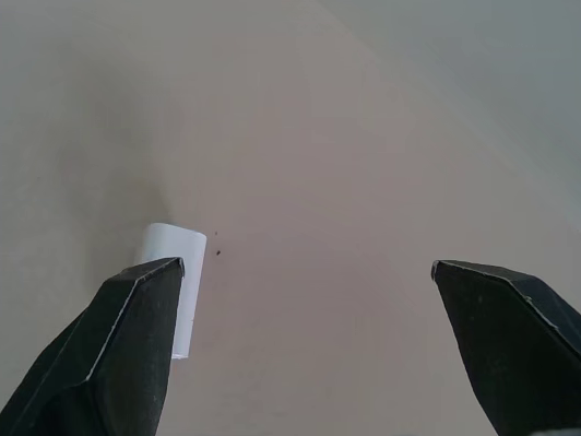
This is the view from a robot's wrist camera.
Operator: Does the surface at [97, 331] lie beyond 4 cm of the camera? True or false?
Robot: True
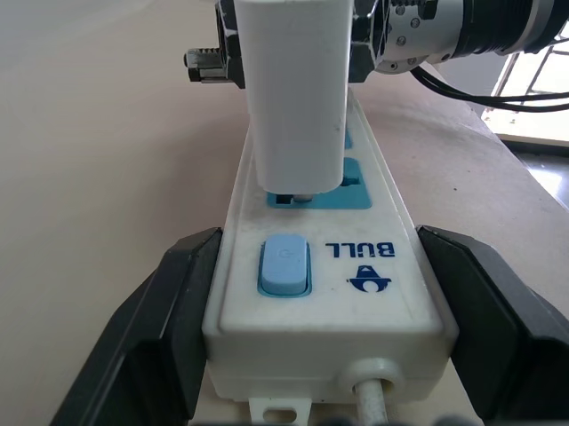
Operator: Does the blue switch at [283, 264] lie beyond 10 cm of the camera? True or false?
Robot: False
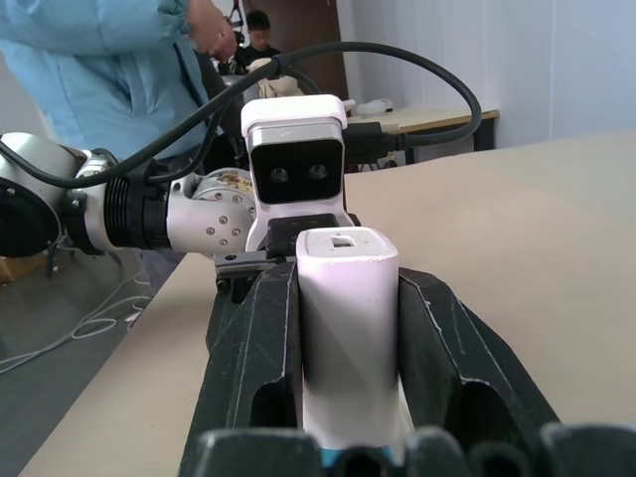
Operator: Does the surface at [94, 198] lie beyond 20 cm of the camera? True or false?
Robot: True
